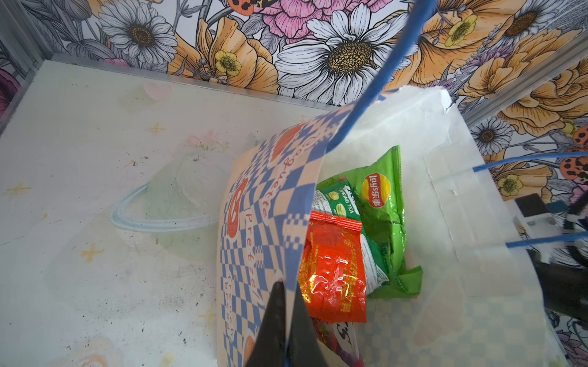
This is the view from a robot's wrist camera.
Say which is nearer to the lens: the point at <126, 244> or the point at <505, 29>. Answer in JSON.
=> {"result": "point at <126, 244>"}
depth of the point at <172, 179>
Use cm. Answer in JSON.
=> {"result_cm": 36.7}
Is the point at <69, 214> more remote from the camera than the point at <386, 173>? Answer in JSON.
=> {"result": true}
I want to know how far the point at <446, 232> is from the camera. Use cm. Answer in JSON.
=> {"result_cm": 22.6}
How much distance separates the camera from the point at <275, 239>? Use cm. Answer in JSON.
=> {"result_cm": 9.3}
Not the pixel distance, the real one: how far is the point at <386, 173> from the point at <505, 29>? Use cm. Answer in JSON.
=> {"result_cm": 56.9}
